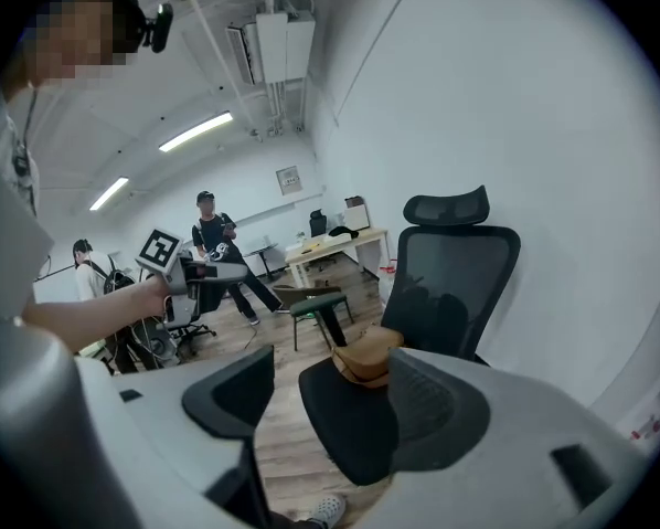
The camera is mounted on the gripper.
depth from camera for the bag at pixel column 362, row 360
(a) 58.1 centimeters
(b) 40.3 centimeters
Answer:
a
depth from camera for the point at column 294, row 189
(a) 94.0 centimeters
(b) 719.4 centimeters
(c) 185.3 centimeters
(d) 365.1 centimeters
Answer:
d
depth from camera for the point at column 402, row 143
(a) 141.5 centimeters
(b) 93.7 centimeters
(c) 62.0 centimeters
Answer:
b
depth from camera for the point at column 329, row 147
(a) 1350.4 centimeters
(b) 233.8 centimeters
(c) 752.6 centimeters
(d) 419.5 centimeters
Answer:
b
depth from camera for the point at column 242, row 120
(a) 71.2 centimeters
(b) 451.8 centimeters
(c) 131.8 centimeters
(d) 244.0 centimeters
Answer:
d
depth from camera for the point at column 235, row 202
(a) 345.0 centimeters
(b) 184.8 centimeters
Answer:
a
